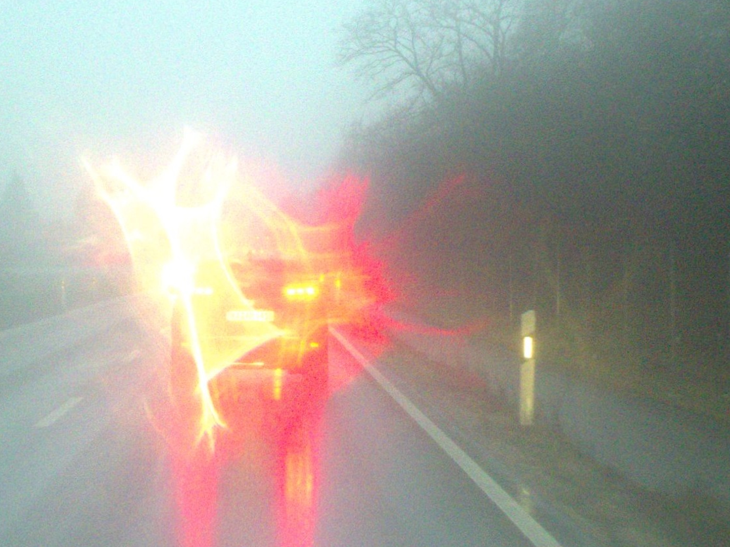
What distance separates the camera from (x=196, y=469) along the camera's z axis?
77.7ft

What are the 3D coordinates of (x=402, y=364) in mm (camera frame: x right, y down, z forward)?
(396, 959, 23845)

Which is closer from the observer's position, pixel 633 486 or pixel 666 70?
pixel 633 486

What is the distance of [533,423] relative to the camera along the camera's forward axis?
20402mm

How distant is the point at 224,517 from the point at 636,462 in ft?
25.1

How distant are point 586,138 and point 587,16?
322cm

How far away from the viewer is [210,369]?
2382 cm

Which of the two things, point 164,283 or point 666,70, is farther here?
point 666,70

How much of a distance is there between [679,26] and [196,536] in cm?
1167

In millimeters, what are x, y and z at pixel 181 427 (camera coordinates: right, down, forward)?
(-1960, 1637, 23869)

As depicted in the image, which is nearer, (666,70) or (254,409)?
(254,409)

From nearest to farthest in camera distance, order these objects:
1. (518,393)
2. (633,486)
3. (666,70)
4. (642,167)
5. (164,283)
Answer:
(633,486) < (518,393) < (164,283) < (666,70) < (642,167)

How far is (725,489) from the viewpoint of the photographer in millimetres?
13923

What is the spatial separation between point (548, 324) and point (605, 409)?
918mm

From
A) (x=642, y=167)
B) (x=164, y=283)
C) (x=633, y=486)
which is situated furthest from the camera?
(x=642, y=167)

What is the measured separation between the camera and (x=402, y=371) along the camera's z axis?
23817mm

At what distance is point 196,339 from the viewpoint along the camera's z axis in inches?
935

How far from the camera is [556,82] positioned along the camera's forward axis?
56037 mm

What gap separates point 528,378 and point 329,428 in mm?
3870

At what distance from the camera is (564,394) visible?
20.5 m

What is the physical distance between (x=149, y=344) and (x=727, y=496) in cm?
1091

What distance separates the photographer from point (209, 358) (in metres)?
23.8

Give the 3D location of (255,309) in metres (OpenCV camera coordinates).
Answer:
(-1.16, 0.38, 23.76)
